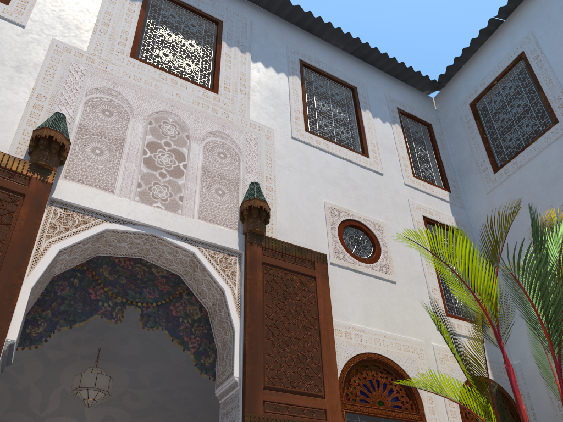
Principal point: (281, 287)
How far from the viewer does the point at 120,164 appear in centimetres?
278

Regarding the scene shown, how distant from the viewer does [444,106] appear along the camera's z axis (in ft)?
17.0

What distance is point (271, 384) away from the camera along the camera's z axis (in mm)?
2488

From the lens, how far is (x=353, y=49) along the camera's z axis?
16.1 feet

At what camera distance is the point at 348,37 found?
4.76 metres

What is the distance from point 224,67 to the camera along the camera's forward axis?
12.3 ft

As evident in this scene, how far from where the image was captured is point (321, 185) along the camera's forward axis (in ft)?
11.9

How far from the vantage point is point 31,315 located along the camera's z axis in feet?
7.93

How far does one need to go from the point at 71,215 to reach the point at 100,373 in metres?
1.43

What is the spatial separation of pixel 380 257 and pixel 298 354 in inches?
48.1

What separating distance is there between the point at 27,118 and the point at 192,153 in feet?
3.11

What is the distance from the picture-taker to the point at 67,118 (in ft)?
9.06

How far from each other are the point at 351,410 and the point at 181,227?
143cm

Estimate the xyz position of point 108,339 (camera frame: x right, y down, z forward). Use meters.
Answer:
(-1.67, 0.51, 4.65)

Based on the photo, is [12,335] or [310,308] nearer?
[12,335]

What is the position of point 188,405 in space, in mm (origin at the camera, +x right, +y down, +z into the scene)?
(-912, 1163, 4715)

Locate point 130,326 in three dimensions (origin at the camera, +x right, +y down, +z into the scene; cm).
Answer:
(-151, 39, 483)

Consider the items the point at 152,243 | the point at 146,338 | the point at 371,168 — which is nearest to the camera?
the point at 152,243

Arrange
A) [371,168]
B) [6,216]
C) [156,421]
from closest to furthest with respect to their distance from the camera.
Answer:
[6,216] < [371,168] < [156,421]

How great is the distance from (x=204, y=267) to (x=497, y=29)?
404 centimetres

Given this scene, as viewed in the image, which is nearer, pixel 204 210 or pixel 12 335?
pixel 12 335

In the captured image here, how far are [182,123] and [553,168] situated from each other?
2.87 meters

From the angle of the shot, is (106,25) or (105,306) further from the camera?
(106,25)
